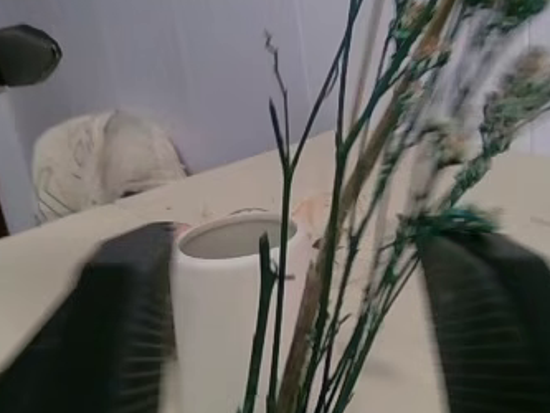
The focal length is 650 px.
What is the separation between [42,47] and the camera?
1.021ft

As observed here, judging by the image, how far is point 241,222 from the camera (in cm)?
28.9

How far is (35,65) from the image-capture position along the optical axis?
31.4 centimetres

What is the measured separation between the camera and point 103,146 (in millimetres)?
1224

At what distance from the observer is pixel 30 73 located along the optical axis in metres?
0.317

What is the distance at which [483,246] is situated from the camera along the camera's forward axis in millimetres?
84

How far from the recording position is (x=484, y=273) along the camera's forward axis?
0.079m

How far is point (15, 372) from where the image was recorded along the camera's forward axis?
6.7 cm
